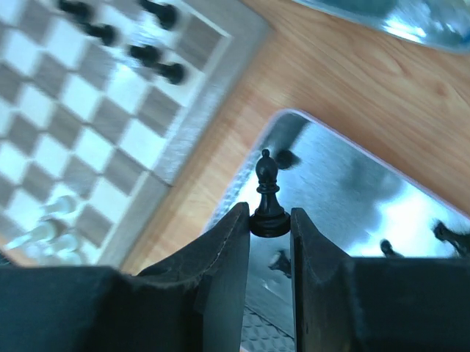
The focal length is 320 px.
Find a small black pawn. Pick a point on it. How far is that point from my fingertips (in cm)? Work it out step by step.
Where the fingertips would meet: at (269, 212), depth ≈ 14.9 cm
Small black pawn: at (269, 221), depth ≈ 13.6 cm
Ahead = object depth − fingertip depth = 13.6 − 14.9 = -1.3 cm
Right of the fingertips ≈ 0.0 cm
Down from the fingertips ≈ 0.3 cm
Distance = √(ahead² + right² + down²) = √((-1.3)² + 0.0² + 0.3²) = 1.3 cm
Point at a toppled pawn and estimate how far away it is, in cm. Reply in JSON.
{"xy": [146, 54], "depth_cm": 22.6}
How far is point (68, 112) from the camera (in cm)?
25.2
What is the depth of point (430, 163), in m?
0.237
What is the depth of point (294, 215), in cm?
13.0
